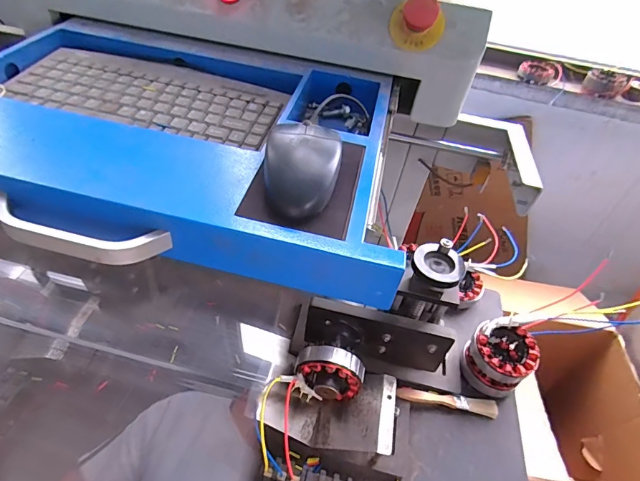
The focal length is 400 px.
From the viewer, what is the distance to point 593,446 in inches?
42.52

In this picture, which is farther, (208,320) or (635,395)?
(635,395)

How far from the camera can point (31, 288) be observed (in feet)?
1.744

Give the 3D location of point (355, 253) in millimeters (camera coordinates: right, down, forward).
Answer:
(24, 9, 276)

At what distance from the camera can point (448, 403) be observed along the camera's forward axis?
58.2cm

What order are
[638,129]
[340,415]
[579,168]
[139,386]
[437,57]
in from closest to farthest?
[437,57] < [340,415] < [139,386] < [638,129] < [579,168]

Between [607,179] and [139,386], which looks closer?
[139,386]

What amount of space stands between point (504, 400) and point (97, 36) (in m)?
0.734

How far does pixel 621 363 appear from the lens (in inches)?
41.10

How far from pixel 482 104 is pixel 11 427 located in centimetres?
126.0

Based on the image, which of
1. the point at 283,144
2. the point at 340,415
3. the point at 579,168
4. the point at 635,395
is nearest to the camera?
the point at 283,144

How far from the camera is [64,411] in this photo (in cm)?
54.5

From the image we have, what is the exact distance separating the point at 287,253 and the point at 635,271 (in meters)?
1.521

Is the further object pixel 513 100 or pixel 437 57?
pixel 513 100

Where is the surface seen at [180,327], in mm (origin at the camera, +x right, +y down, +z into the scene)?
(-221, 136, 622)

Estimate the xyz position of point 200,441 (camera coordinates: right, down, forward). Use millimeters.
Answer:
(-156, 260, 514)

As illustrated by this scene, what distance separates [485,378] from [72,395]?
1.941 ft

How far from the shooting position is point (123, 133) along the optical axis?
33.4 centimetres

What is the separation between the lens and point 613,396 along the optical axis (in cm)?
105.2

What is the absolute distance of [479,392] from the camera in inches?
23.92

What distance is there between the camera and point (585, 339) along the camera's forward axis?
1150mm

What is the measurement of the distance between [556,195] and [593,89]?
345 mm
